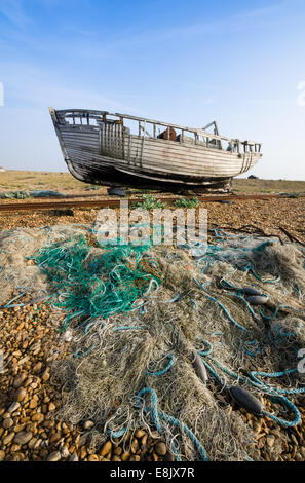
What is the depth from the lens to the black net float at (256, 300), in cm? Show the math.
Edge pixels: (247, 299), (268, 299)
True span across the view ≈ 24.6 cm
Span in the image = 268 - 247 = 21 px
Focal length ≈ 220 px
Distance = focal length × true span / span in the image = 220 × 24.6 / 21 = 257.7 cm
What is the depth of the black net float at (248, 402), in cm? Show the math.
Edge pixels: (229, 389), (262, 411)
True span across the view ≈ 30.2 cm
Span in the image = √((262 - 229)² + (411 - 389)²) = 40 px
Distance = focal length × true span / span in the image = 220 × 30.2 / 40 = 166.1 cm
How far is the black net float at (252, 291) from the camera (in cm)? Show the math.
Edge pixels: (241, 291), (259, 291)
True span across the view ≈ 21.6 cm
Span in the image = 259 - 241 = 18 px
Distance = focal length × true span / span in the image = 220 × 21.6 / 18 = 264.0 cm
